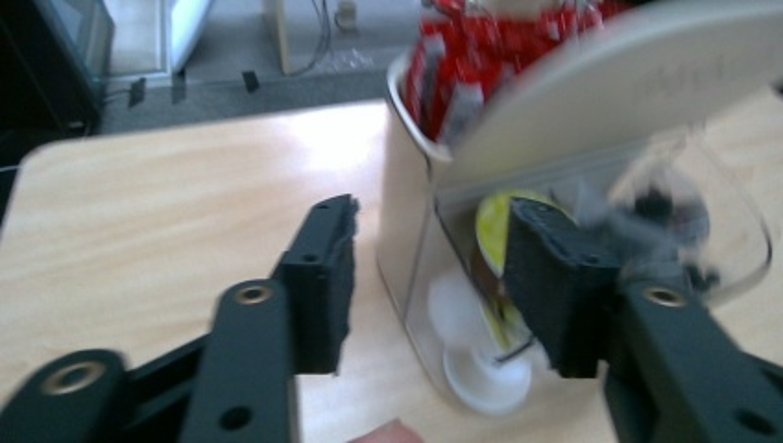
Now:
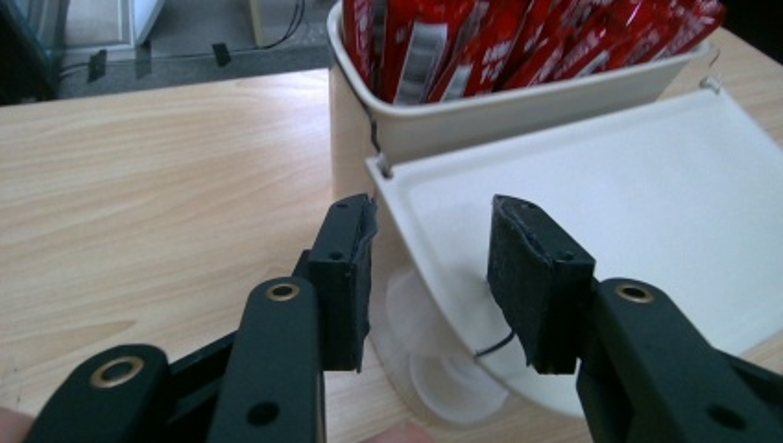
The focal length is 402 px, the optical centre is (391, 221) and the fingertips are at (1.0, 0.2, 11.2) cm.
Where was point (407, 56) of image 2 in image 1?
[451, 112]
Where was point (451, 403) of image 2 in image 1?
[481, 396]
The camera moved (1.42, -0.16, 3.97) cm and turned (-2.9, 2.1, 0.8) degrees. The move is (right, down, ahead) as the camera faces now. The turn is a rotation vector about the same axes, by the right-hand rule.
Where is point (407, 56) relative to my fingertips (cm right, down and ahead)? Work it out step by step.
Match in image 1: (451, 112)
Lens distortion: small
With the camera's turn undone = (451, 112) rotated by (2.9, -2.1, -0.8) degrees = (435, 90)
Parallax in y = 90 − 56 = 34 px
Pixels from centre = 90 − 221 = -131 px
Depth = (focal length × move down − pixels from centre × move ahead) / parallax = (402 × (-0.16) − (-131) × 3.97) / 34 = (-64.32 − (-520.07)) / 34 = 455.75 / 34 = 13.4 cm
Right of the camera = (x − centre x) × depth / focal length = (407 − 391) × 13.4 / 402 = 0.5 cm
Down from the camera = (y − centre y) × depth / focal length = (56 − 221) × 13.4 / 402 = -5.5 cm
Offset = (right, down, depth) − fingertips = (0.5, -5.5, 13.4) − (1.0, 0.2, 11.2) = (-0.5, -5.7, 2.2) cm
Is that point where the fingertips would close? no
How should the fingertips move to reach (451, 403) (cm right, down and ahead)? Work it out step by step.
Match in image 1: (481, 396)
Lens distortion: small
With the camera's turn undone = (481, 396) rotated by (2.9, -2.1, -0.8) degrees = (466, 370)
Parallax in y = 370 − 403 = -33 px
Pixels from centre = 370 − 221 = 149 px
Depth = (focal length × move down − pixels from centre × move ahead) / parallax = (402 × (-0.16) − 149 × 3.97) / (-33) = (-64.32 − 591.53) / (-33) = -655.85 / (-33) = 19.9 cm
Right of the camera = (x − centre x) × depth / focal length = (451 − 391) × 19.9 / 402 = 3.0 cm
Down from the camera = (y − centre y) × depth / focal length = (403 − 221) × 19.9 / 402 = 9.0 cm
Offset = (right, down, depth) − fingertips = (3.0, 9.0, 19.9) − (1.0, 0.2, 11.2) = (2.0, 8.8, 8.7) cm
Is that point where the fingertips would close? no
